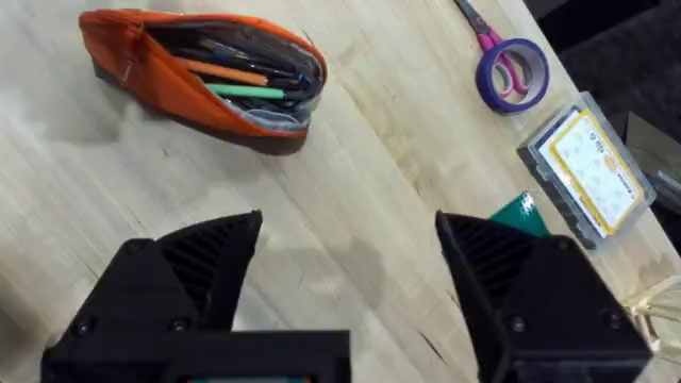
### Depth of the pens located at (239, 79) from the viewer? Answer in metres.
Around 0.400 metres.

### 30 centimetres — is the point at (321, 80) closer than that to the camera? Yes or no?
No

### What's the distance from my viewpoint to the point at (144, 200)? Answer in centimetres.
That's 40.8 centimetres.

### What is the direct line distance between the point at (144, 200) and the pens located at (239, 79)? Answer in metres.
Roughly 0.162 metres.

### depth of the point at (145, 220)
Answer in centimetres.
Looks like 40.7 centimetres.

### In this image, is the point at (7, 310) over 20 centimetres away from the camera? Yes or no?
Yes

